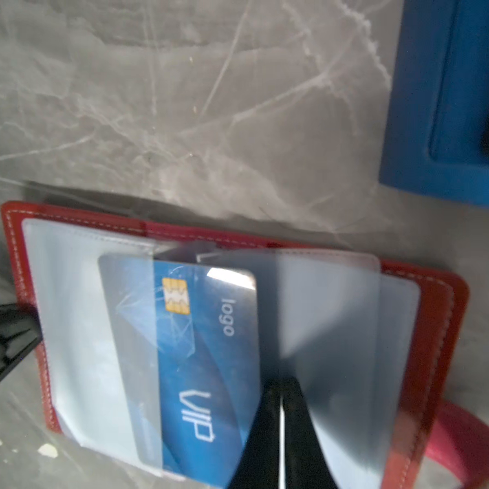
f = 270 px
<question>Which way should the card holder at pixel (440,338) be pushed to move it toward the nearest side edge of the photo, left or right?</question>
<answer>Right.</answer>
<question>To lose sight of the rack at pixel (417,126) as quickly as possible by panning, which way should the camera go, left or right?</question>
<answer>Left.</answer>
